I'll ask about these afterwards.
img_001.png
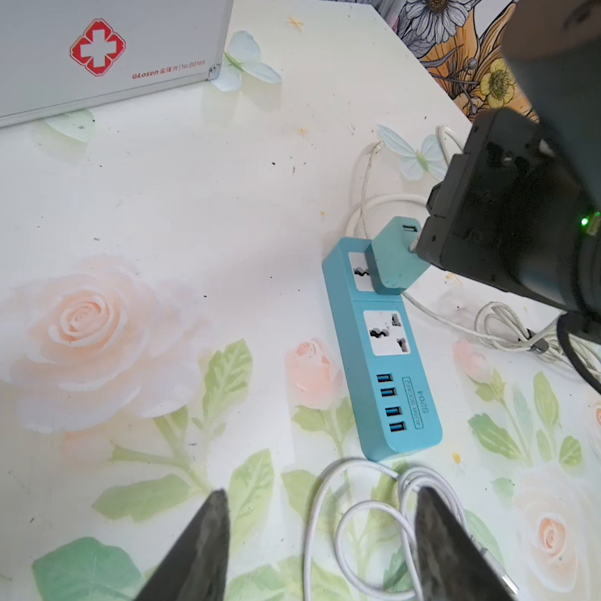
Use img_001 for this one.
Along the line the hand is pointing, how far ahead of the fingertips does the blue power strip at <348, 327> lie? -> Roughly 19.6 cm.
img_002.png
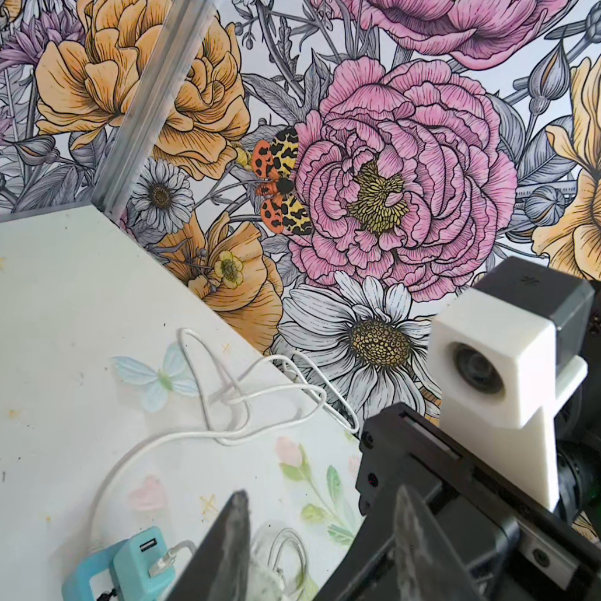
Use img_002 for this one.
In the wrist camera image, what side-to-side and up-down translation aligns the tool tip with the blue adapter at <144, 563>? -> Left: 13.6 cm, down: 21.3 cm.
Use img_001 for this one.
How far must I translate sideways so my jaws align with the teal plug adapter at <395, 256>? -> Right: 5.0 cm.
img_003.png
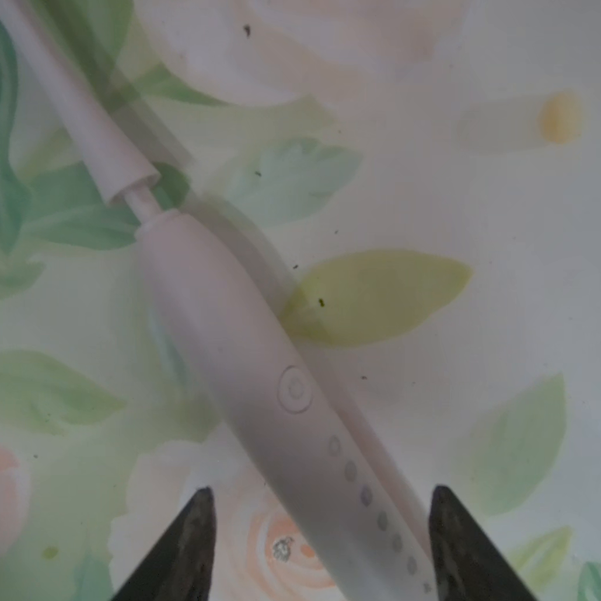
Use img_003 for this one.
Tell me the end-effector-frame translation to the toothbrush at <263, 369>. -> Left: 1.5 cm, up: 2.9 cm, forward: 1.4 cm.
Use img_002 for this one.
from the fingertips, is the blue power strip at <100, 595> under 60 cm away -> Yep.
